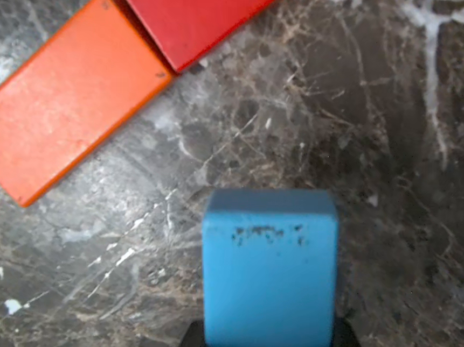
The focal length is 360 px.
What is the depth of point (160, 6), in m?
0.10
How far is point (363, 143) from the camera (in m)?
0.12
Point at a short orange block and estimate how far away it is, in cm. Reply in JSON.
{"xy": [95, 72], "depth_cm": 10.2}
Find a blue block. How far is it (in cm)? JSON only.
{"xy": [268, 232], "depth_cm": 7.5}
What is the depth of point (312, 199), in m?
0.08
